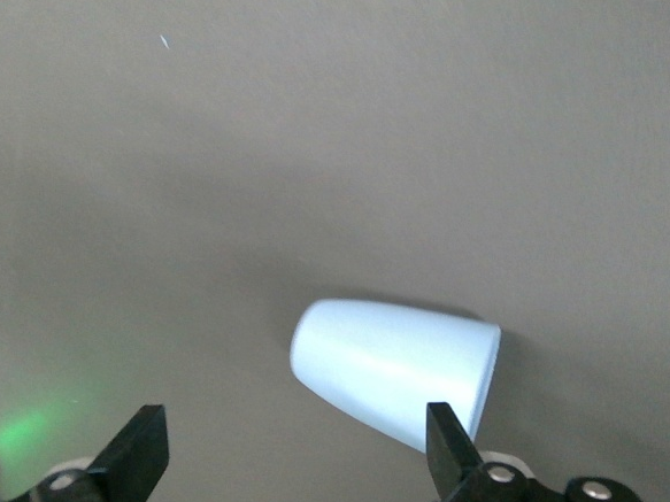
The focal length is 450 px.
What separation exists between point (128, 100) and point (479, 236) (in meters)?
0.271

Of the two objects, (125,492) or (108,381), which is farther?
(108,381)

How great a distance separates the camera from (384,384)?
0.228 m

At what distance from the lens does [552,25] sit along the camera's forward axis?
0.229 m

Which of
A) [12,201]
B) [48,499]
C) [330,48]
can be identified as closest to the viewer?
[48,499]

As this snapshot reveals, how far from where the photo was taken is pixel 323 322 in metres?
0.260

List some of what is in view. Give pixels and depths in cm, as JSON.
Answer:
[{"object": "light-blue cup", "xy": [398, 369], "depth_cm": 22.6}]

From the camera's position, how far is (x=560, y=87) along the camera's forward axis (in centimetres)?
23.2

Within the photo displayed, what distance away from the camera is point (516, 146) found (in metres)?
0.245

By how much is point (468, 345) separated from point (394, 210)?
0.095 m

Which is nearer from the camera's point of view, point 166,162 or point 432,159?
point 432,159

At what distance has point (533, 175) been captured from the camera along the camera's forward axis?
244 millimetres

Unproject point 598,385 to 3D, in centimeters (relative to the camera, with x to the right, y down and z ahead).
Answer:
(15.0, 7.7, 25.2)

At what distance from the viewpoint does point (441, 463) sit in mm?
129

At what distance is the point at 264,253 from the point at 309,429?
0.454 feet

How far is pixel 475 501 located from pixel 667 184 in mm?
205

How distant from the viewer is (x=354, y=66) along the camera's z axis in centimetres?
26.8

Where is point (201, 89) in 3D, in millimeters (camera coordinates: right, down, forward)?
(-92, -112, 308)
